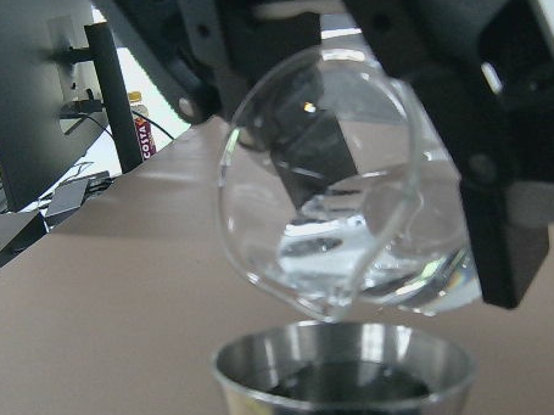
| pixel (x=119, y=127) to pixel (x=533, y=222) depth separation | 846 mm |
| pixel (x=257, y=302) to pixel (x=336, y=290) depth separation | 388 mm |
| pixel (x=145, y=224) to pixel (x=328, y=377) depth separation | 565 mm |
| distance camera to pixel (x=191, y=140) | 1099 mm |
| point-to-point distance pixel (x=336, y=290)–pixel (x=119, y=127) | 875 mm |
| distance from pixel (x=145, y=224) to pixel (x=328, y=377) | 596 mm |
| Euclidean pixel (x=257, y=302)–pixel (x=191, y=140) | 618 mm |
